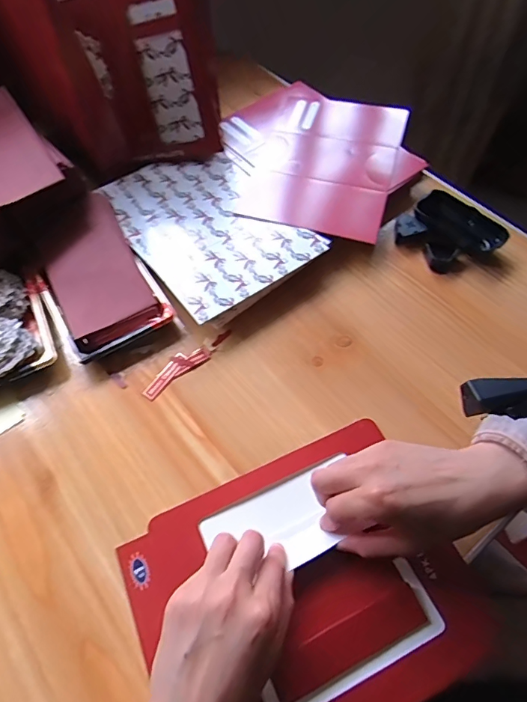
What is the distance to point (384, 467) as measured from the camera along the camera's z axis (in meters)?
0.33

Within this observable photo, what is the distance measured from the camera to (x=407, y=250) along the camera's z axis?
0.55 m

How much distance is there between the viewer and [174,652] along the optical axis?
0.28m

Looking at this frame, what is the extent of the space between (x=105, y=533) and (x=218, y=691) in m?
0.17

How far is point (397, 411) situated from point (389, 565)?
0.463ft

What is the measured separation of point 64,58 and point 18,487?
1.462 feet

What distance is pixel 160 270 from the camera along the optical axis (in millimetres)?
508

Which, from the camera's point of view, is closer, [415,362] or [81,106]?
[415,362]

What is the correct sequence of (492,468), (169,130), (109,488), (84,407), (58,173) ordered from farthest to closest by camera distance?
(169,130) > (58,173) > (84,407) > (109,488) > (492,468)

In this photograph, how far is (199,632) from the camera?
0.28m

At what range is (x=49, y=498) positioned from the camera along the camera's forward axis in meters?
0.41

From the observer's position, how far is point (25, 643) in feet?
1.14

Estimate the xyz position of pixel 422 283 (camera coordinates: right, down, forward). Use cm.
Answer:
(18.5, -7.9, 52.4)

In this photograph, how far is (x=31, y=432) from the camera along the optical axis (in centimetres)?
44.3

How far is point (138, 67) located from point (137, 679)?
62.0cm

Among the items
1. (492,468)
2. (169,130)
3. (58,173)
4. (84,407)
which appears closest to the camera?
(492,468)

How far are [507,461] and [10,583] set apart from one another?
1.326 ft

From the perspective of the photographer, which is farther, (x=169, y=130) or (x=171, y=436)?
(x=169, y=130)

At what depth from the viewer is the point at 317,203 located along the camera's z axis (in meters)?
0.58

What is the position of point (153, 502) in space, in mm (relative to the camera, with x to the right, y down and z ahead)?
(-98, 136, 402)

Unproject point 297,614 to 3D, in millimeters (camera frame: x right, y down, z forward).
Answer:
(27, 209, 358)

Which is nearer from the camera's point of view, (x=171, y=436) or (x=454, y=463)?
(x=454, y=463)

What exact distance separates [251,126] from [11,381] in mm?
457
